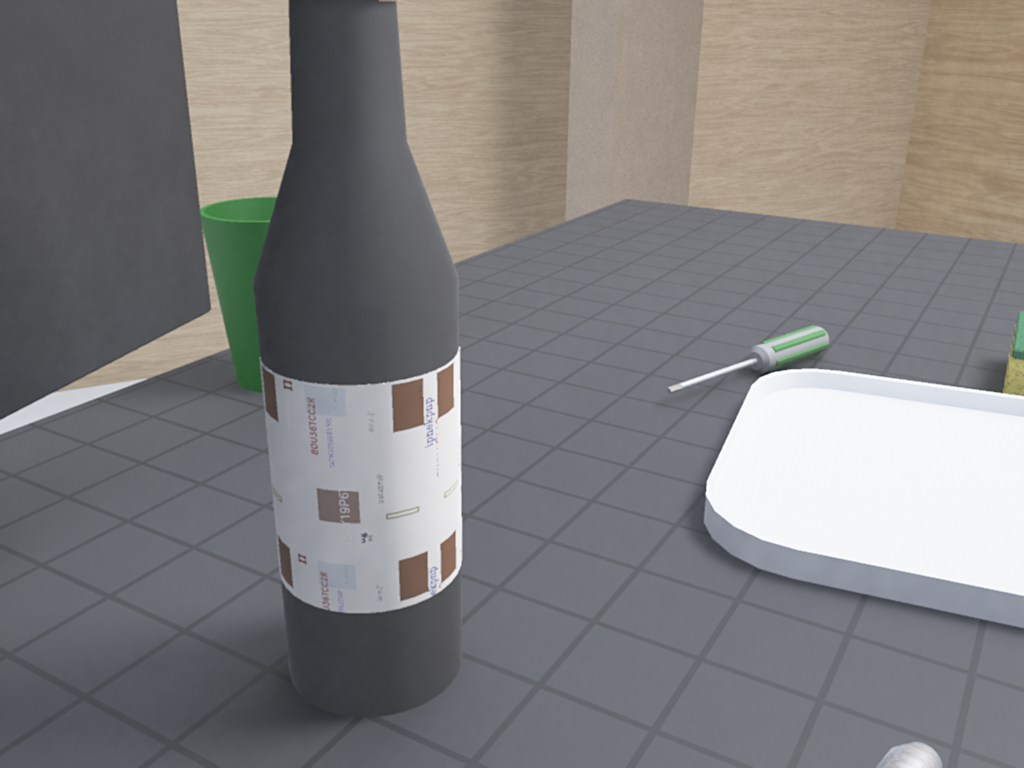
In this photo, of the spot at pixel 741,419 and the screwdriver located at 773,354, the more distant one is the screwdriver located at 773,354.
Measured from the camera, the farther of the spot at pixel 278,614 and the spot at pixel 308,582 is the spot at pixel 278,614.
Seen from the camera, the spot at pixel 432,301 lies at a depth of 26.4 centimeters.
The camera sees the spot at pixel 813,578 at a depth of 37.7 centimeters.
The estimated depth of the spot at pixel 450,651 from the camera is 31.4 centimeters.
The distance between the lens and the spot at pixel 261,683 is 31.8 centimeters.
